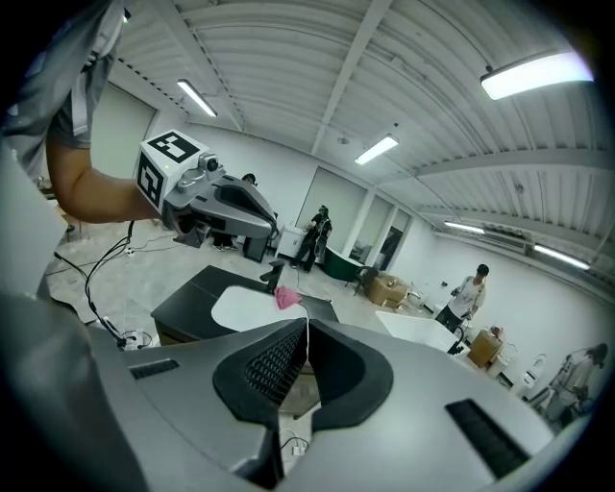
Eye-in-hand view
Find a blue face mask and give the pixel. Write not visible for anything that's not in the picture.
not visible
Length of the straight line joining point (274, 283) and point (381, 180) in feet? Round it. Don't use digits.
Thirteen feet
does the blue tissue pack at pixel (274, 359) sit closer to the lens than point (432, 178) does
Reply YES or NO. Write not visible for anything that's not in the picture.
not visible
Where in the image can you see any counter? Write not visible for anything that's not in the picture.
(188, 297)
